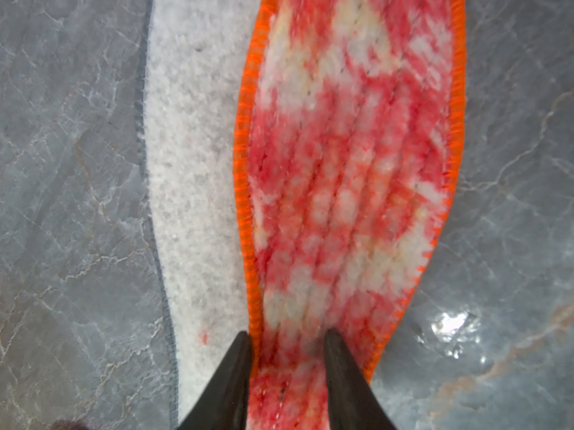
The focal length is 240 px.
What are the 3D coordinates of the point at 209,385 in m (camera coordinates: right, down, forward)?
(-0.022, 0.046, 0.071)

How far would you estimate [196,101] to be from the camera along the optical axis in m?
0.10

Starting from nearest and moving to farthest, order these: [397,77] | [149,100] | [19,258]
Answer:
[397,77] < [149,100] < [19,258]

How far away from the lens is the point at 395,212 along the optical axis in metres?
0.08

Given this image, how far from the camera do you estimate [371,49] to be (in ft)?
0.25

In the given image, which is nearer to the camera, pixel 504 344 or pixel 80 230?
pixel 504 344

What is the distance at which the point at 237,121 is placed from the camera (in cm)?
8.4

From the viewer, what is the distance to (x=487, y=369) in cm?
8.4

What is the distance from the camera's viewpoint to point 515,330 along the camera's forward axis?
81 millimetres

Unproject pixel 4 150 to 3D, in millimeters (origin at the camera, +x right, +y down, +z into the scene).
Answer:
(-153, -33, 129)

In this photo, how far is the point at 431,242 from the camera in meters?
0.08

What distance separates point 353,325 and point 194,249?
0.07 metres

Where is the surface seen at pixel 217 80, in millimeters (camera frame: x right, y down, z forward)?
(-27, -49, 93)

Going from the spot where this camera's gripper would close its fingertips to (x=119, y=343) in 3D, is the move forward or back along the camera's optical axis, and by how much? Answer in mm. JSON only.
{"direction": "forward", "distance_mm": 26}

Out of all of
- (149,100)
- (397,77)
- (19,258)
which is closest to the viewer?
(397,77)

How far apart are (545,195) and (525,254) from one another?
1.8 cm

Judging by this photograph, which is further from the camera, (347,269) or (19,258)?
(19,258)

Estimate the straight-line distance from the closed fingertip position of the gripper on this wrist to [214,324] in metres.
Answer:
0.03

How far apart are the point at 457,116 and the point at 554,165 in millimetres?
32

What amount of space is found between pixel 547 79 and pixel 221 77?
4.16 inches

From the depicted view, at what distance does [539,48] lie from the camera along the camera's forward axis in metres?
0.07

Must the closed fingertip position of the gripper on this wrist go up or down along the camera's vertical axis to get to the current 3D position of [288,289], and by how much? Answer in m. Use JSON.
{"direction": "up", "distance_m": 0.023}

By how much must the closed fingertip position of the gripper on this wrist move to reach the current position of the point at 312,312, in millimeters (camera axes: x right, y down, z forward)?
(10, -15, -7)

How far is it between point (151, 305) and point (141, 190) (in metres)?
0.05

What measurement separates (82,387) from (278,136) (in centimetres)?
16.5

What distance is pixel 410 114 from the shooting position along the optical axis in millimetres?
76
